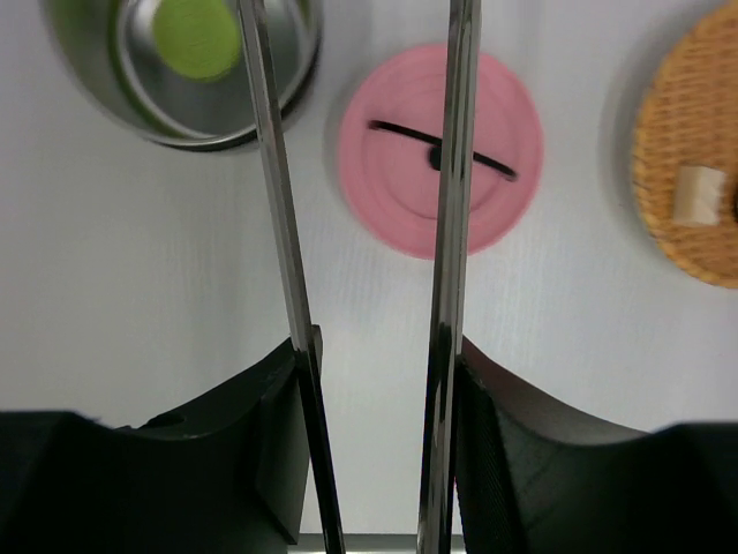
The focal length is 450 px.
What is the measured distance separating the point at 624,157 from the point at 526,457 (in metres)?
0.28

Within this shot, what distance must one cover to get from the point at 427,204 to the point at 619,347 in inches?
6.80

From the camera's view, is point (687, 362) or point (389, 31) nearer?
point (389, 31)

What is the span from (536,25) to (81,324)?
0.34 meters

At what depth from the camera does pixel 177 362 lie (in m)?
0.29

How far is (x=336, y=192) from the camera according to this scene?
0.909 feet

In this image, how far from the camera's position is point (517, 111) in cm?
26.0

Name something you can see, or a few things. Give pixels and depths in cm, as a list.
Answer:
- steel lunch box [127,85]: 23.7 cm

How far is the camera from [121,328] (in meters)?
0.28

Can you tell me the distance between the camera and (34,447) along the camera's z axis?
0.03 m

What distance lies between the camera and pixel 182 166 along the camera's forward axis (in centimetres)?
26.8

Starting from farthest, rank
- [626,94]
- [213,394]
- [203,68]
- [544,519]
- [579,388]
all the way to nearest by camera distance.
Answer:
[579,388] → [626,94] → [203,68] → [213,394] → [544,519]

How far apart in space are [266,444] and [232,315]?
21.5cm

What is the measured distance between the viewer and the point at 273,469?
88 millimetres

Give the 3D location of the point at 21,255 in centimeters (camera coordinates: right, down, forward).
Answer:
(-21.5, -1.3, 27.0)

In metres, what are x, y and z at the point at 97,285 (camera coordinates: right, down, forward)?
(-0.172, 0.005, 0.277)

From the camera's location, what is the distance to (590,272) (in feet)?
0.98

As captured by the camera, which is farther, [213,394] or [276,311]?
[276,311]
